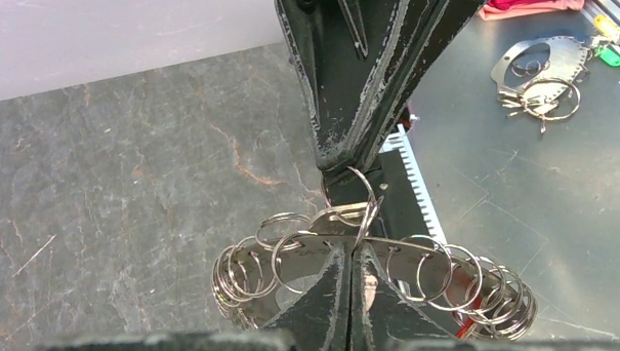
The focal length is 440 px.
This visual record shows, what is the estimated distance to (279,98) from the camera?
74.0 cm

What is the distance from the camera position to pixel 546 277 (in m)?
0.456

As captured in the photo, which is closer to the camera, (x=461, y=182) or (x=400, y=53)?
(x=400, y=53)

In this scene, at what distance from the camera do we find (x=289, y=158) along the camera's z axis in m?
0.647

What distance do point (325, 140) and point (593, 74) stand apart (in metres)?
0.683

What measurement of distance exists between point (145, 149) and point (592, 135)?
2.151 ft

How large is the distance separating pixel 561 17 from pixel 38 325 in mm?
906

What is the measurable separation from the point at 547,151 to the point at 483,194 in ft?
0.385

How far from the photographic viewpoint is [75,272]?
0.585 metres

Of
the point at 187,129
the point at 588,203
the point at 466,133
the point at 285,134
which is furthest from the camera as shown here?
the point at 187,129

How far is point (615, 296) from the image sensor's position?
0.428 m

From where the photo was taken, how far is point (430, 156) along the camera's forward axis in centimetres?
60.0

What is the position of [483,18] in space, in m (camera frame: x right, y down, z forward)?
(0.314, -0.283, 0.783)

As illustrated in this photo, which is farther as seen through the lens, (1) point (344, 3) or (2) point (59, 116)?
(2) point (59, 116)

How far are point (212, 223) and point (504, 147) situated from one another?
407 mm

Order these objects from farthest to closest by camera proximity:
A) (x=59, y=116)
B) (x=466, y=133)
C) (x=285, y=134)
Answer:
(x=59, y=116) → (x=285, y=134) → (x=466, y=133)

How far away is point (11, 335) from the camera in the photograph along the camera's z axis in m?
0.543

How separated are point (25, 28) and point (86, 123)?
20.7cm

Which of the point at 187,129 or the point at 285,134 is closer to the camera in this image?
the point at 285,134

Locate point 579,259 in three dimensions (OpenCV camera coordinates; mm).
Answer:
(303, 93, 462)

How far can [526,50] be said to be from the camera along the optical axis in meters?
0.698

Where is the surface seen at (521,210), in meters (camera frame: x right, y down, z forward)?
(0.259, 0.043, 0.516)

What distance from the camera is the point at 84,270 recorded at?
58.5 centimetres
